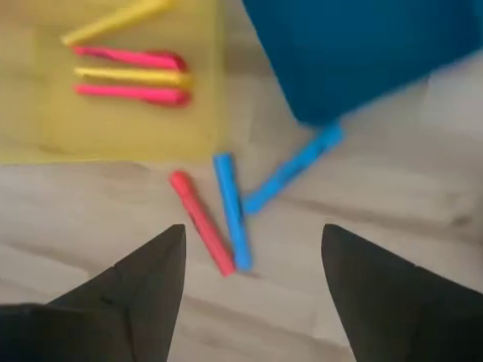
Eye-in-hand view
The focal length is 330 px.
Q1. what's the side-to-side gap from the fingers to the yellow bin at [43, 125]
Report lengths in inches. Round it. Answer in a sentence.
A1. With respect to the gripper tips, the lateral displacement of the yellow bin at [43, 125] is 9 inches to the left.

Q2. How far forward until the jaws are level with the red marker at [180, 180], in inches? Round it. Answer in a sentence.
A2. The forward distance from the fingertips along the approach axis to the red marker at [180, 180] is 9 inches.

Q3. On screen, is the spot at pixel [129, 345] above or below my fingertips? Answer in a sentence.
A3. The spot at pixel [129, 345] appears below the fingertips in the shot.

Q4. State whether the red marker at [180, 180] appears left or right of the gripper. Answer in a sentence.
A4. To grasp the red marker at [180, 180], the jaws have to slide left.

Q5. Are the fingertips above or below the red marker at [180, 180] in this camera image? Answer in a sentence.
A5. The fingertips appear below the red marker at [180, 180] in the camera image.

